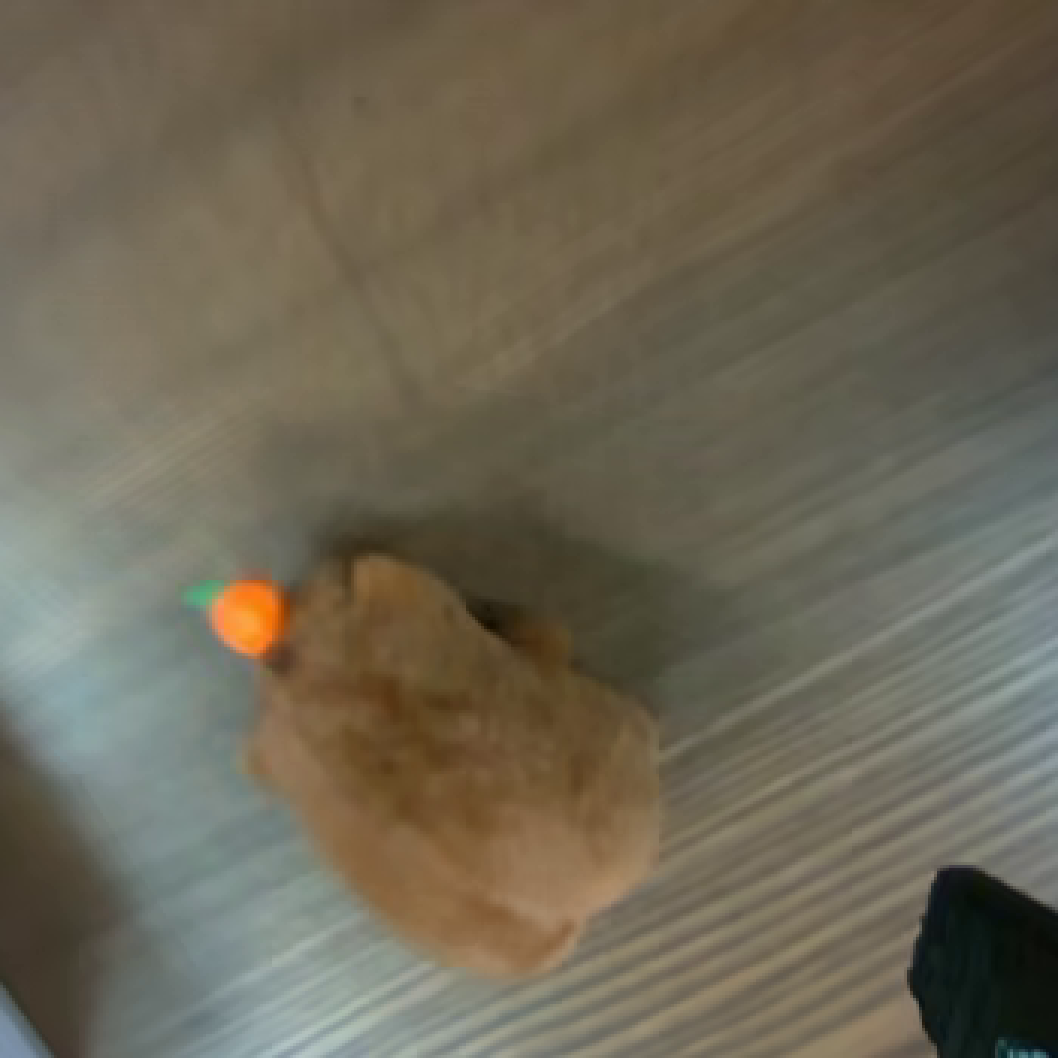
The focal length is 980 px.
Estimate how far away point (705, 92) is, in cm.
27.6
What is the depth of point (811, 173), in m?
0.277
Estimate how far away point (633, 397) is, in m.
0.287
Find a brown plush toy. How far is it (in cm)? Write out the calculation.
Position in the image: (454, 757)
Edges: (291, 593), (603, 906)
Span in the image = √((603 − 291)² + (906 − 593)²) = 442 px
Actual span ≈ 10.7 cm
Depth = focal length × actual span / span in the image = 980 × 10.7 / 442 = 23.7 cm
